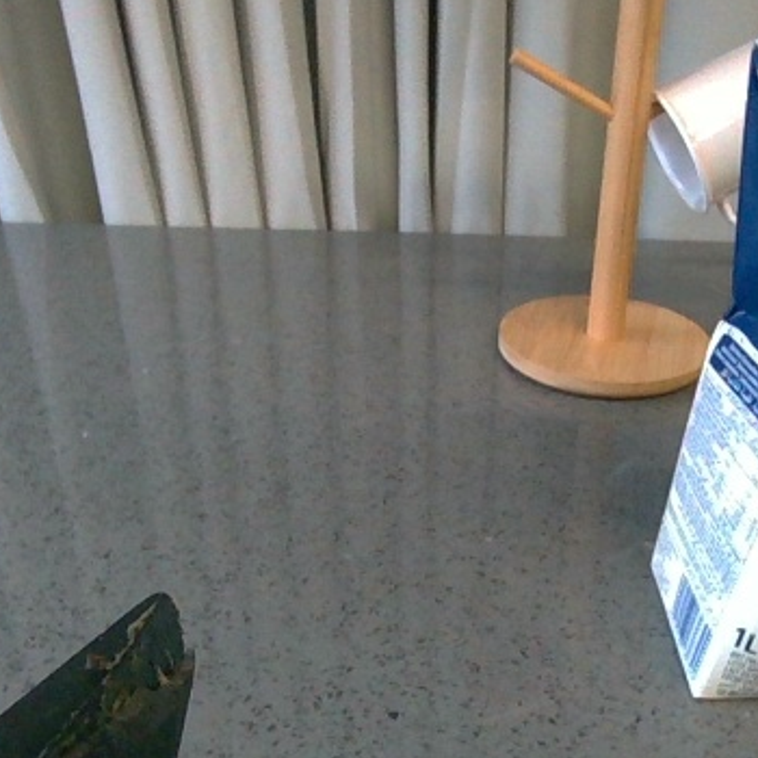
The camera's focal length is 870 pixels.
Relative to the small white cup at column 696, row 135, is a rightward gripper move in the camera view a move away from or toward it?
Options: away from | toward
toward
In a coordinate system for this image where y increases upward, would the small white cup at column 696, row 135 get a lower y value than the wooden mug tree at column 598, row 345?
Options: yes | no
no
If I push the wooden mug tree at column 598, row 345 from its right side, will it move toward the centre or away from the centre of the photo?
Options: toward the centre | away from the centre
toward the centre
